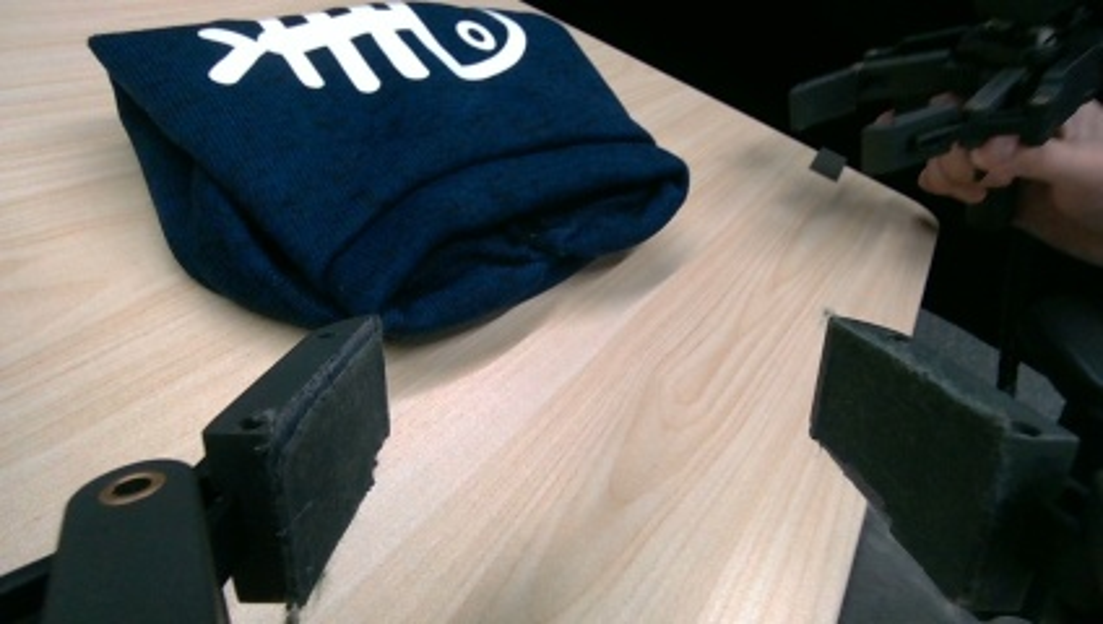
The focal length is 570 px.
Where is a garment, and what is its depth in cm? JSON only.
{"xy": [399, 159], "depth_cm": 20.1}
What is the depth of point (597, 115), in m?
0.257
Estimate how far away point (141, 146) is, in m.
0.204
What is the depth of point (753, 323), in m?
0.254
